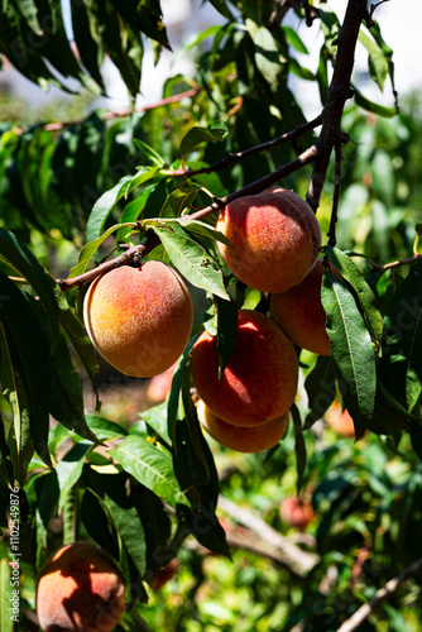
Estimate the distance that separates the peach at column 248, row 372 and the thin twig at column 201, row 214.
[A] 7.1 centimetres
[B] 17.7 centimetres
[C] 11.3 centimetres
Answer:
[C]
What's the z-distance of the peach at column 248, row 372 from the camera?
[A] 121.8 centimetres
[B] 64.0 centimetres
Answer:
[B]
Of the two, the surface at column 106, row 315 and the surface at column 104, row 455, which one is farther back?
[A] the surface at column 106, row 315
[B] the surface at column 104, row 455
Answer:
[B]
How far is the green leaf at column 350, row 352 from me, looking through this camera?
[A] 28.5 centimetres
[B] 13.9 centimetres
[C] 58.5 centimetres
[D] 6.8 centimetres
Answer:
[C]
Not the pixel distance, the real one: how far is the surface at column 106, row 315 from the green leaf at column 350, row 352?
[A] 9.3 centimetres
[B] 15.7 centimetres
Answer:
[B]
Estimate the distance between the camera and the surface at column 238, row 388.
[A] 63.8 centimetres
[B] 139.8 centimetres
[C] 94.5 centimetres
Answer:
[A]
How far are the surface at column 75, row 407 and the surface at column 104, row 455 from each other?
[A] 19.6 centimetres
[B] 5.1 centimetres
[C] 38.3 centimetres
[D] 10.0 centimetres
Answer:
[A]
